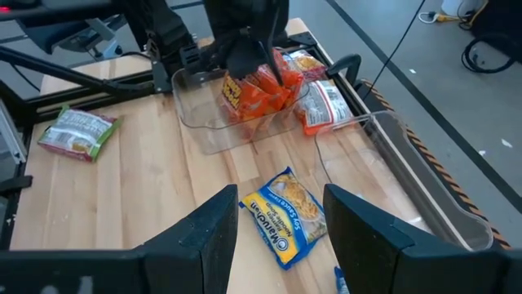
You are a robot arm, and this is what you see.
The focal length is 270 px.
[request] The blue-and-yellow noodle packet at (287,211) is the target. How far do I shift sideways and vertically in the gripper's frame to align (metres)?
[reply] right by 0.037m, then down by 0.205m
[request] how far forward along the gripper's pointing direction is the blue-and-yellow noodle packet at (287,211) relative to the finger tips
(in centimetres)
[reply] 29.0cm
